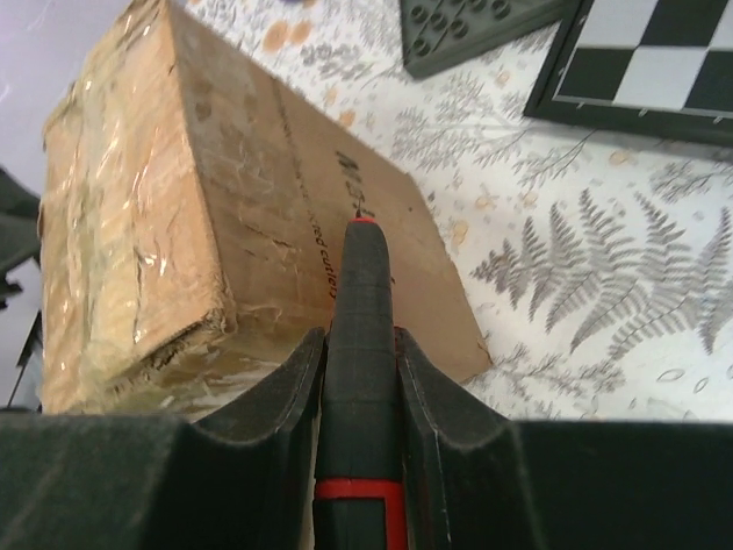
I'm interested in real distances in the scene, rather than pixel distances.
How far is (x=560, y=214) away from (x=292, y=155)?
18.2cm

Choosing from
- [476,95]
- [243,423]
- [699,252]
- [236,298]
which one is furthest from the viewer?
[476,95]

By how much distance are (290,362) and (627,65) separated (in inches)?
10.82

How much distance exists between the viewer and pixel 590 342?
0.266m

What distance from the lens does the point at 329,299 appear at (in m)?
0.170

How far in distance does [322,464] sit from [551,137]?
0.282 m

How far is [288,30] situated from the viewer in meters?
0.499

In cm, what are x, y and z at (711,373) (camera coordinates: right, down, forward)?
(17.7, 5.1, 23.2)

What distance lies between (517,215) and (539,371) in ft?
0.339

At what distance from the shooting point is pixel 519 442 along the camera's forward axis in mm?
37

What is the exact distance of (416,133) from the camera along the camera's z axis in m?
0.370

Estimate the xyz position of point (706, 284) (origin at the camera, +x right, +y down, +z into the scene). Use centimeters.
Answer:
(18.1, 0.5, 24.1)

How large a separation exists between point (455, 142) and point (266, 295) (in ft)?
0.832

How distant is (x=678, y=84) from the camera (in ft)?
0.822

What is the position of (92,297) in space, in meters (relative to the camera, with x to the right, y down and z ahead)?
(-0.099, 0.008, 0.163)

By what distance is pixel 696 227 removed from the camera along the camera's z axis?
0.249m

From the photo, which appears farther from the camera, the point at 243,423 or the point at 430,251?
the point at 430,251

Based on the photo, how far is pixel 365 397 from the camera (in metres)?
0.105

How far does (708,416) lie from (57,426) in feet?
0.930

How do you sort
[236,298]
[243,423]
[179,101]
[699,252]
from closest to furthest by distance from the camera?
[243,423] → [236,298] → [179,101] → [699,252]

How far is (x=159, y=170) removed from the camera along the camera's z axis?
0.153m

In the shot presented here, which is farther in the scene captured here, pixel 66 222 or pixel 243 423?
pixel 66 222

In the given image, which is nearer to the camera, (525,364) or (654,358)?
(654,358)
